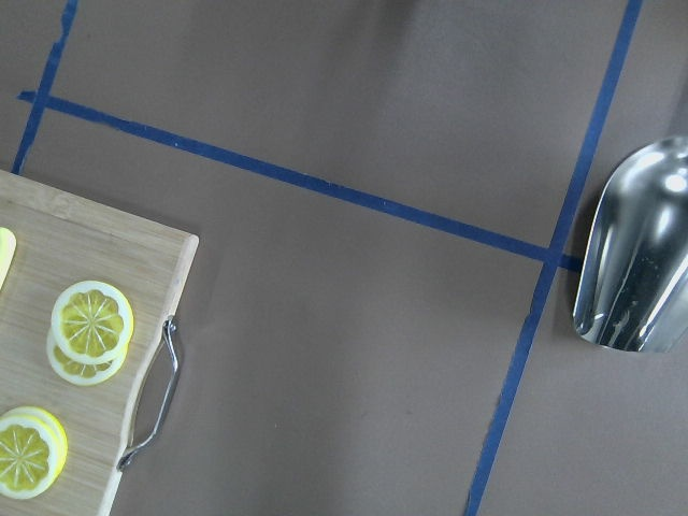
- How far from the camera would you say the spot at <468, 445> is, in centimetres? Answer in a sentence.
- The spot at <468, 445> is at a depth of 36 centimetres.
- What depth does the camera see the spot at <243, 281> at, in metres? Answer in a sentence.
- From the viewpoint of this photo, the spot at <243, 281> is 0.37 metres away.
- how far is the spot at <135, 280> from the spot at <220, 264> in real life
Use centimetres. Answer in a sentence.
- The direct distance between the spot at <220, 264> and the spot at <135, 280> works out to 6 centimetres.
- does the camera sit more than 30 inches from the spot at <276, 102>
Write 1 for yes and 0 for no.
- 0
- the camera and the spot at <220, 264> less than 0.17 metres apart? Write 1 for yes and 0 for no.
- 0
